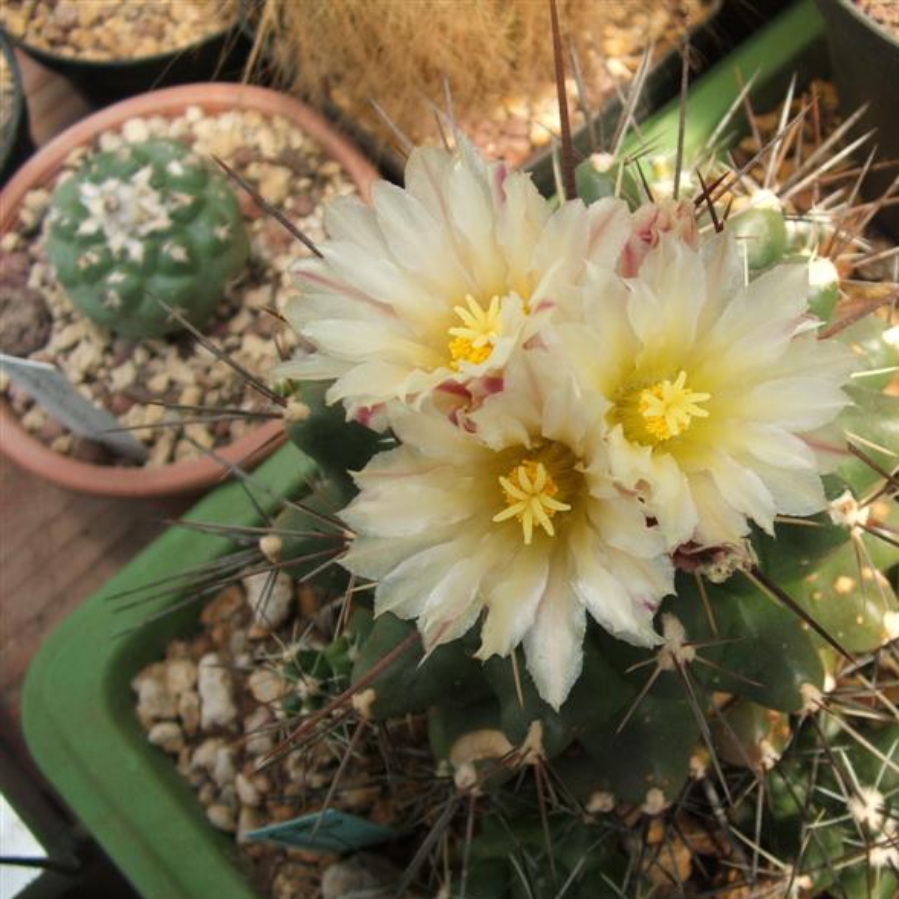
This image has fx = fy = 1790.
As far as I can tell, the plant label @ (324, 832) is 31.5 cm from the camera.
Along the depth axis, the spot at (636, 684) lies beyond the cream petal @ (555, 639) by 5.3 cm.
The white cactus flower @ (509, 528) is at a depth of 22.5 cm.
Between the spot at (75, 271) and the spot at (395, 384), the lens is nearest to the spot at (395, 384).
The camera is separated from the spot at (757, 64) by 40.7 cm.
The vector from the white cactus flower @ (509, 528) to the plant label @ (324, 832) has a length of 11.3 cm.
